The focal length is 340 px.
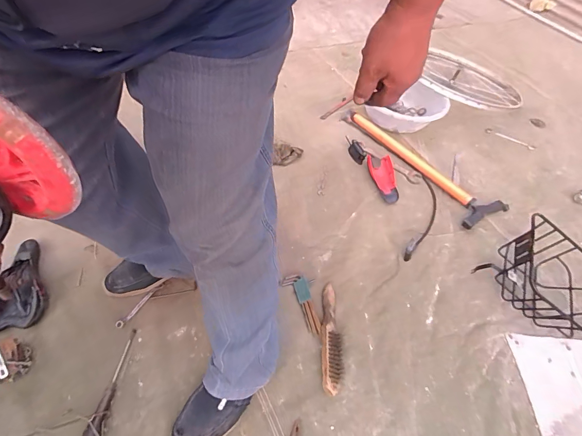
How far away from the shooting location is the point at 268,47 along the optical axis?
35.3 cm

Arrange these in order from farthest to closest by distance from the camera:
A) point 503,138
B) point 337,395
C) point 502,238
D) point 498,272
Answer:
point 503,138 → point 502,238 → point 498,272 → point 337,395

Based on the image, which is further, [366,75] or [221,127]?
[366,75]

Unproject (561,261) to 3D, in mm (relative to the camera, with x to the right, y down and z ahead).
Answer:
(749, 121, 977)

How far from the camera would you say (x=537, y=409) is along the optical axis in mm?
756

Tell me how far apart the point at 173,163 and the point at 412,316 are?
0.74 m

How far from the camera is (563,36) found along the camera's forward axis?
209.1 cm

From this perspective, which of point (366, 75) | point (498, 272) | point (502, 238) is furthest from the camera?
point (502, 238)

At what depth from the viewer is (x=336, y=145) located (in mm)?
1271

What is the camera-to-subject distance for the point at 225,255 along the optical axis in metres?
0.45

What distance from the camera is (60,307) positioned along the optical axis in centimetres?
75.5

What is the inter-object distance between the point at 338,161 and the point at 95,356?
0.91 meters

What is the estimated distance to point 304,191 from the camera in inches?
44.60

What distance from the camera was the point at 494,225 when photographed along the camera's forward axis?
1102 mm

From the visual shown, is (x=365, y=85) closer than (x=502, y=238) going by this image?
Yes

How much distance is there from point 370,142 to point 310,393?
2.960 ft

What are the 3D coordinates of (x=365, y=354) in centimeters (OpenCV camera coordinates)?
(17.4, 31.9, 80.7)

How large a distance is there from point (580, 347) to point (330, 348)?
0.61 metres

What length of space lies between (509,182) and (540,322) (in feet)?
1.91

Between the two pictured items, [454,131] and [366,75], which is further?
[454,131]

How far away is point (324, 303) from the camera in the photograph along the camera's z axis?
2.818ft

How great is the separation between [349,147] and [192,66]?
3.265 ft

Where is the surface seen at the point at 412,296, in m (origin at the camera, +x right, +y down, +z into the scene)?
(0.321, 0.208, 0.916)
